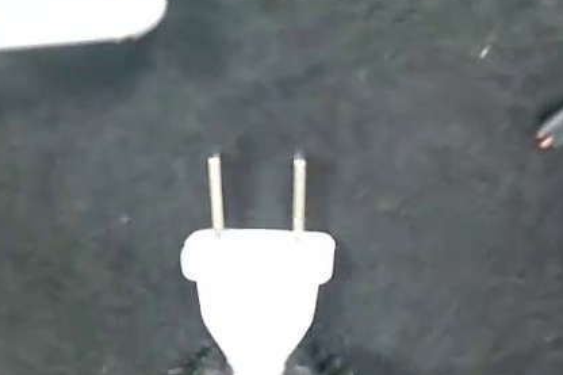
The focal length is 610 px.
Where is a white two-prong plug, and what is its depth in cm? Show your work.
Pixel: (259, 276)
Endpoints: (182, 265), (315, 305)
Size in pixels = sqrt((315 - 182)^2 + (305 - 265)^2) = 139 px
Physical size: about 2.4 cm
Distance from the camera = focal length * physical size / size in pixels = 610 * 2.4 / 139 = 10.5 cm
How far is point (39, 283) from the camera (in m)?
0.109
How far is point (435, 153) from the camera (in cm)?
9.8
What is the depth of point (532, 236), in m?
0.104
